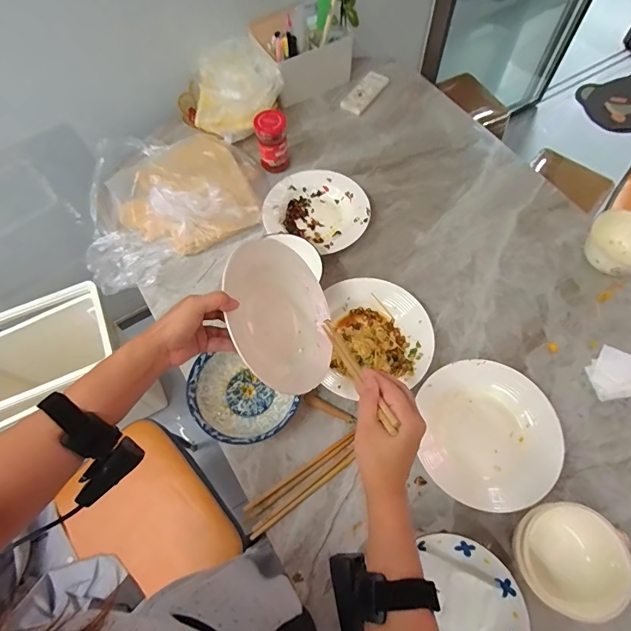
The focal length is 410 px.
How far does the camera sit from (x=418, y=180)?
2.914ft

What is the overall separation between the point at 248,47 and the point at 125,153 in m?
0.361

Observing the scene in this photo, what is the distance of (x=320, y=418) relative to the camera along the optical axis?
2.209ft

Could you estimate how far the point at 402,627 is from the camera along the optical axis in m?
0.330

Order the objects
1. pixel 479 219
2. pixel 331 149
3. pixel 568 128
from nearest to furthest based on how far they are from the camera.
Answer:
pixel 479 219
pixel 331 149
pixel 568 128

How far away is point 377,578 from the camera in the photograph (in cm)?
35.9

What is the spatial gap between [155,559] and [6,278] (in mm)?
884

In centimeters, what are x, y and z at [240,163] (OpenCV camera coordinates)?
(-16.3, -33.2, 89.2)

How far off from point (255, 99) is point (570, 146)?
1622 millimetres

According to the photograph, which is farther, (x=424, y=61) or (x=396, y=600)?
(x=424, y=61)

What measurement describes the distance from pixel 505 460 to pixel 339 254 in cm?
45.3

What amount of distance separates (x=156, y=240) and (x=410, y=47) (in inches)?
38.43

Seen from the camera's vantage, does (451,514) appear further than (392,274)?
No

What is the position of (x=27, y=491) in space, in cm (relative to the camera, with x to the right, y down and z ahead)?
(-25.2, 15.5, 35.9)

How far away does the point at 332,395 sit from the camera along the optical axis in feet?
2.247

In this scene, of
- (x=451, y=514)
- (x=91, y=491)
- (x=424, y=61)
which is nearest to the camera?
(x=91, y=491)

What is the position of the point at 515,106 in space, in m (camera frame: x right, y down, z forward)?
(0.932, -0.976, 1.909)

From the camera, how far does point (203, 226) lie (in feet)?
2.603

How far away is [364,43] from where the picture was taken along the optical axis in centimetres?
119.2

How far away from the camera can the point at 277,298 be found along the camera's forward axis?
56.7 centimetres

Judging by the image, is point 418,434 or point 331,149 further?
point 331,149

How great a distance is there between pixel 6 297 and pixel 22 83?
59.2 centimetres

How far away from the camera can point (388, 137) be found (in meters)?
0.944
